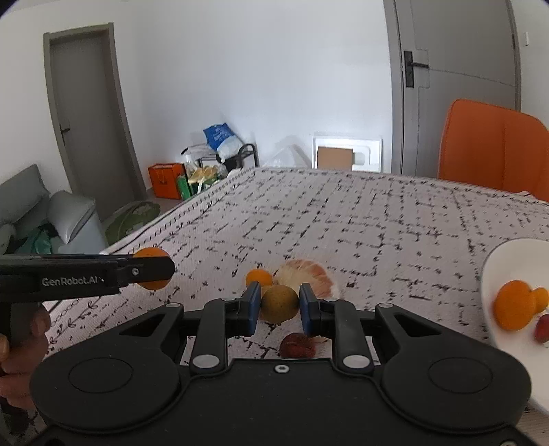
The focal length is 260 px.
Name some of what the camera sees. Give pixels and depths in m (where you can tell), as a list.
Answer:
- yellow-green round fruit [279, 304]: 0.119 m
- white plate [498, 261]: 0.167 m
- dark red dried fruit [297, 345]: 0.159 m
- small orange [259, 277]

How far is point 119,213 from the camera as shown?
2229mm

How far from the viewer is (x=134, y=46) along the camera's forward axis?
1754 mm

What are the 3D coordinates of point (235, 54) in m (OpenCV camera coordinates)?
(-0.346, -1.261, 1.555)

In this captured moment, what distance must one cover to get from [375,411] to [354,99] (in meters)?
1.677

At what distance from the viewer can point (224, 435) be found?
3.4cm

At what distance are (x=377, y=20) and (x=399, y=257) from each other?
158.1cm

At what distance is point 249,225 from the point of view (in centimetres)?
33.0

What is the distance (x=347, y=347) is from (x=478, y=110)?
761mm

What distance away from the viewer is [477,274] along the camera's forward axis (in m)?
0.200

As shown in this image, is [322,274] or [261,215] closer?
[322,274]

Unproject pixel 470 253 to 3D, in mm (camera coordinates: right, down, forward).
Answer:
(207, 30, 225)

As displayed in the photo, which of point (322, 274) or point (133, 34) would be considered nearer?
point (322, 274)

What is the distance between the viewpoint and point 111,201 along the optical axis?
7.097 ft

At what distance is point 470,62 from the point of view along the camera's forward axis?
953 mm

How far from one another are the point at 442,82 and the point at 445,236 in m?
1.428

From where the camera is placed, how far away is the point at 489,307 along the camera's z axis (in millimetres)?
136

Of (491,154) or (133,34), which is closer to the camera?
(491,154)
